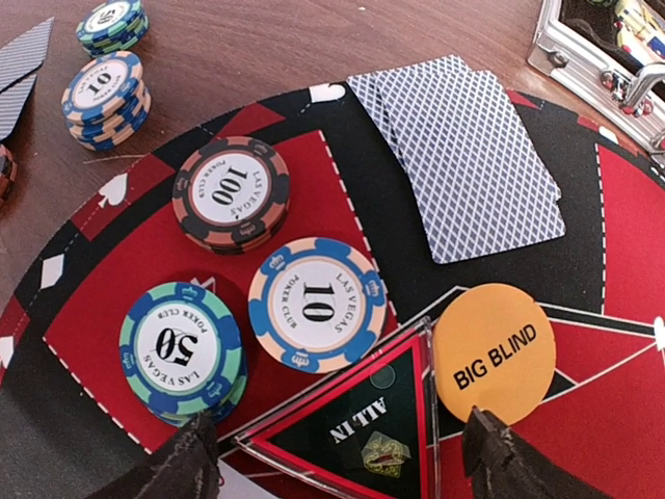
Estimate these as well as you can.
On which side, left or right, of the fingers is the orange disc?

right

How far forward until the jaws are level with the orange disc? Round it.

around 2 centimetres

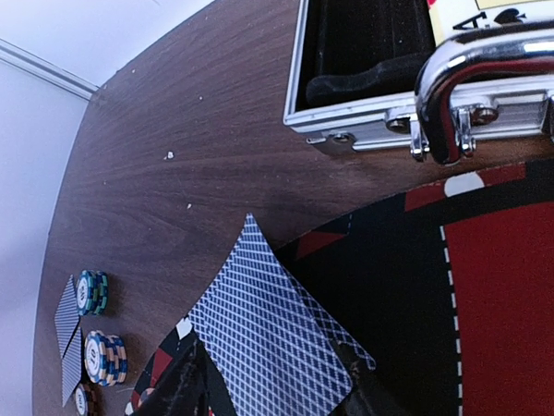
On which side, left or right, of the fingers is the case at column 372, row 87?

right

How far forward until the jaws are level with the face-up card at column 466, row 0? Round it.

around 4 centimetres

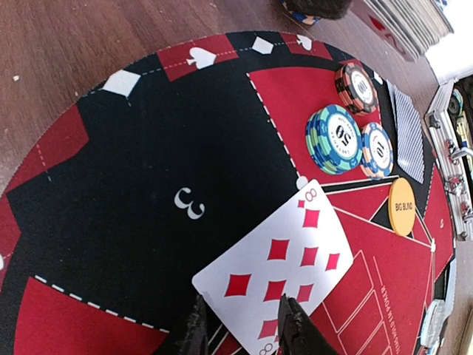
On which side, left or right, of the fingers is the face-up card at column 296, row 255?

right

How far forward until the jaws are level with the face-up card at column 296, row 255? Round it.

around 3 centimetres

